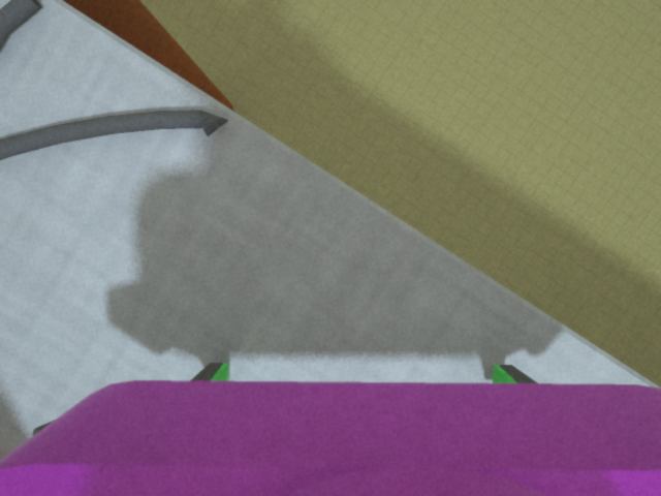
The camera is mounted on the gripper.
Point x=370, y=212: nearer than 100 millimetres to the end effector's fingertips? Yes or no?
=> Yes.
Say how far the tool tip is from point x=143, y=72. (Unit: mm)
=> Distance from the claw tips to point x=143, y=72 is estimated at 138 millimetres.
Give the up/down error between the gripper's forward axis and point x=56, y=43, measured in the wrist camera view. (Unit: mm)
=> For the arm to point straight at point x=56, y=43, its up/down shift in the gripper's own frame is 123 millimetres up.
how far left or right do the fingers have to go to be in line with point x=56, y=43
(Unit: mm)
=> Relative to the jaws, the side-to-side position of point x=56, y=43 is 111 millimetres to the left.
